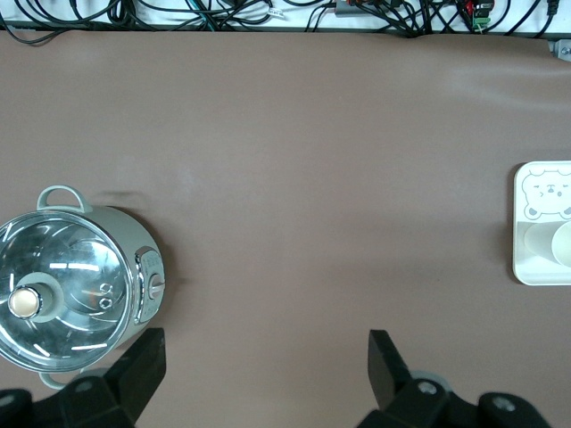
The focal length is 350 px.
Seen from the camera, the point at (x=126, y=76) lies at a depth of 24.4 in.
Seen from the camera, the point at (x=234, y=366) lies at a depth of 25.2 in.
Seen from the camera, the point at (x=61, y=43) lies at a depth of 24.4 in.
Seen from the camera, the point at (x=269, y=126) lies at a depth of 24.4 in.
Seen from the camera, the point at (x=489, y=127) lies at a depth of 24.2 in.
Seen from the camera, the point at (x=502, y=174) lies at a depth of 24.3 in.
